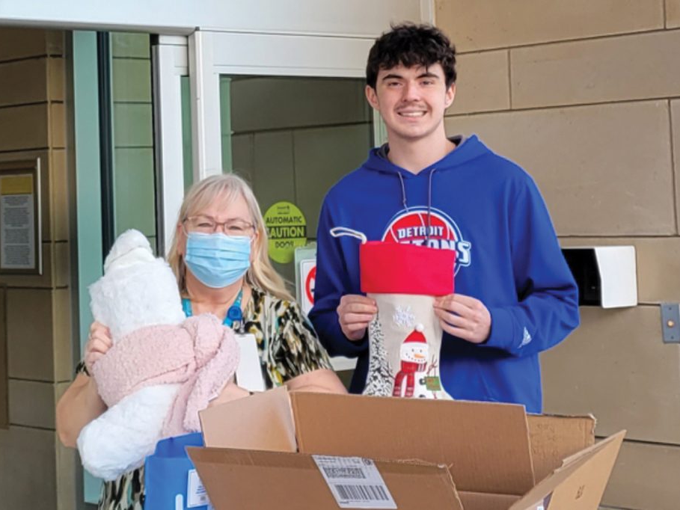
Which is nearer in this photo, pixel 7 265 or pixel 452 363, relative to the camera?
pixel 452 363

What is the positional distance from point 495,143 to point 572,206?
379mm

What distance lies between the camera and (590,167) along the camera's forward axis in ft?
11.3

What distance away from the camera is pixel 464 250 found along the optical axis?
7.16 feet

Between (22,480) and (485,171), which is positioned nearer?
(485,171)

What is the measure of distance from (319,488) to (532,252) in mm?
1022

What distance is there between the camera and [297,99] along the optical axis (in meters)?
3.51

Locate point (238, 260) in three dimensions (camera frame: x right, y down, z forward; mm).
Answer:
(-201, 11, 2066)

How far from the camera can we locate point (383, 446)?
1.44 m

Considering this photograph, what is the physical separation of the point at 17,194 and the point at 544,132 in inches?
101

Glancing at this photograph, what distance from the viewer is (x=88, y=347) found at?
178 cm

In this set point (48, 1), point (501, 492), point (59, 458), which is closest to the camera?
point (501, 492)

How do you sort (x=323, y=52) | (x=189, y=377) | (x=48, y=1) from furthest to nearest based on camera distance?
(x=323, y=52), (x=48, y=1), (x=189, y=377)

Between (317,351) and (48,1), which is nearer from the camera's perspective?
(317,351)

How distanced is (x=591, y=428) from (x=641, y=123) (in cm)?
213

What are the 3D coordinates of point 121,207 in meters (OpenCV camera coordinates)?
(-0.81, -0.18, 3.89)

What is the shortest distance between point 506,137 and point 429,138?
1.47m

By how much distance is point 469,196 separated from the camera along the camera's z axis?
221 cm

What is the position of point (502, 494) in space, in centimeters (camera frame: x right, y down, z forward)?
(21, 32, 138)

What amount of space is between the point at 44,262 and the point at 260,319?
115 inches

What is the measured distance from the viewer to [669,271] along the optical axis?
330 centimetres

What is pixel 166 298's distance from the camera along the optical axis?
69.2 inches

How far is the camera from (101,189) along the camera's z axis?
14.0ft
